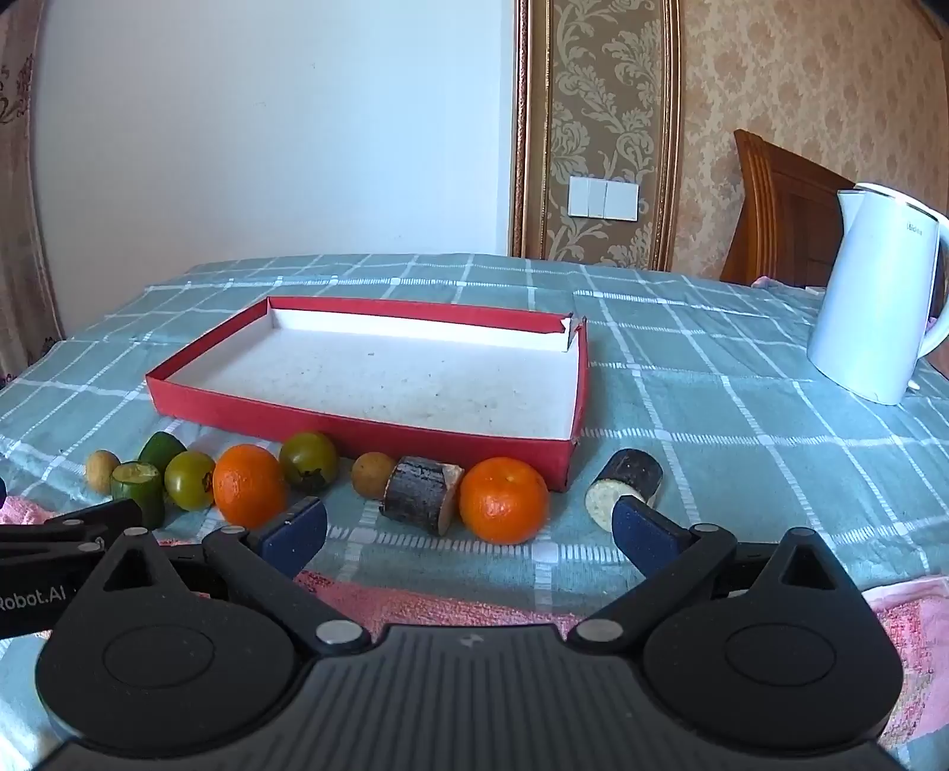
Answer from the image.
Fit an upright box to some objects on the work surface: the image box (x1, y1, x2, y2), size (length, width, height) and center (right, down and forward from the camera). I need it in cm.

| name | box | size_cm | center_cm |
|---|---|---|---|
| orange fruit | [459, 457, 549, 545] | [4.1, 3.0, 3.2] | [1.4, 6.0, 20.9] |
| dark cut vegetable piece | [380, 457, 464, 536] | [3.5, 2.3, 3.3] | [-2.6, 5.8, 21.1] |

